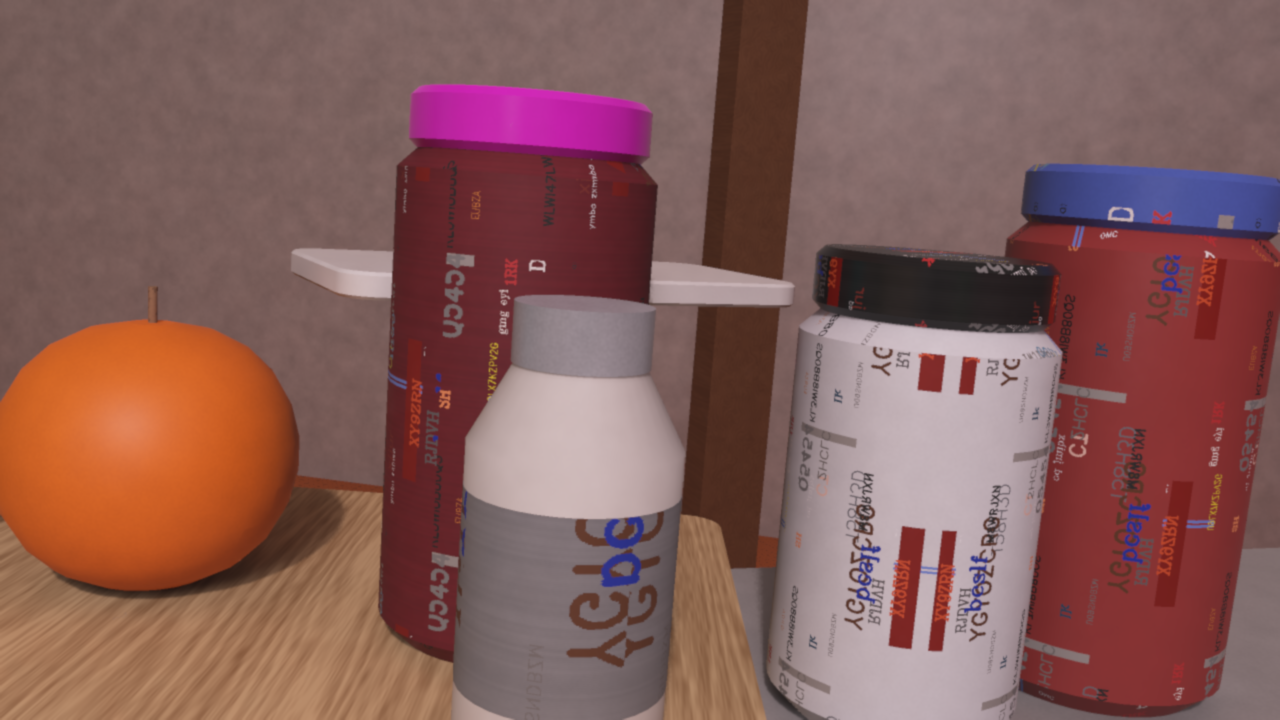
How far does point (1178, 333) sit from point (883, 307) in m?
0.08

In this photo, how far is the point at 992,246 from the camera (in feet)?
8.70

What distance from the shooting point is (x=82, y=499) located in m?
0.29

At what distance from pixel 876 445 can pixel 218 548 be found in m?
0.18

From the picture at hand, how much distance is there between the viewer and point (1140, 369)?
0.900 ft

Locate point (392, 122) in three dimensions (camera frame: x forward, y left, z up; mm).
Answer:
(2898, 624, 598)

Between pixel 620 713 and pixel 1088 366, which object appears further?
pixel 1088 366

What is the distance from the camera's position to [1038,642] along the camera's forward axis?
0.29m

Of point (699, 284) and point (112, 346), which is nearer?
point (112, 346)

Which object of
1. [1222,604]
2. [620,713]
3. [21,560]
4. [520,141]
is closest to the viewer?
[620,713]

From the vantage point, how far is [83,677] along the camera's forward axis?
270mm

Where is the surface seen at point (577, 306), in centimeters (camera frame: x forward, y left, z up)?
(23.6, 1.3, 1.1)

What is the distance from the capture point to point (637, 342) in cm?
23.4

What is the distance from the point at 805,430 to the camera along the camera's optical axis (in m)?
0.27

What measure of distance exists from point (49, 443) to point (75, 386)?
1.6 centimetres

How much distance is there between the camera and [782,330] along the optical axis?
2.77m

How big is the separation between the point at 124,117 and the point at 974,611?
10.538 ft
